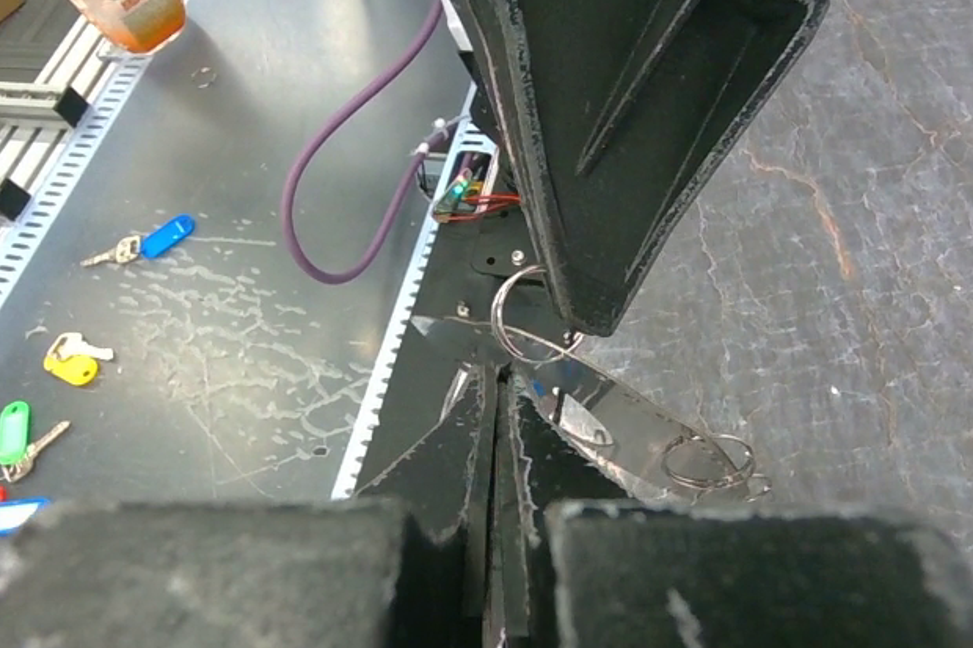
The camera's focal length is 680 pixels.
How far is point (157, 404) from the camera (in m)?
0.480
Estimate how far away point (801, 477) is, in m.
0.388
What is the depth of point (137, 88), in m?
0.645
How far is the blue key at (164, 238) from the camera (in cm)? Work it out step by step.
Physical span ≈ 4.8 cm
Endpoints: (141, 254), (192, 220)
Span in the image = √((192 - 141)² + (254 - 220)²) = 61 px
Distance from the camera = focal length × physical span / span in the image = 680 × 4.8 / 61 = 53.5 cm
